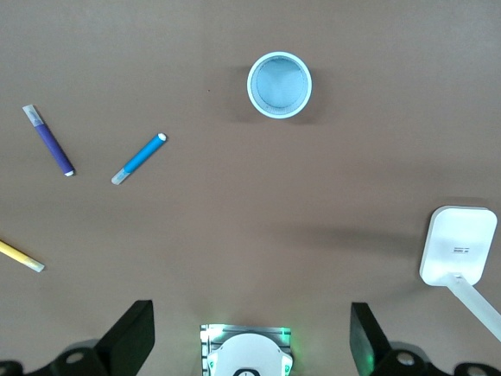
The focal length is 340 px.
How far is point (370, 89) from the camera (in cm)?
55.7
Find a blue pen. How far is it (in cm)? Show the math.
Pixel: (56, 151)
Edges: (27, 105), (71, 174)
Apparent size = sqrt((71 - 27)**2 + (174 - 105)**2) = 82 px
Actual size ~ 13.4 cm
Depth = focal length * actual size / apparent size = 340 * 13.4 / 82 = 55.6 cm
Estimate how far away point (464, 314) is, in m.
0.704
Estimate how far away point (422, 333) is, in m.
0.722
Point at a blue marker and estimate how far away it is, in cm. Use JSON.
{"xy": [160, 138], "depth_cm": 58.0}
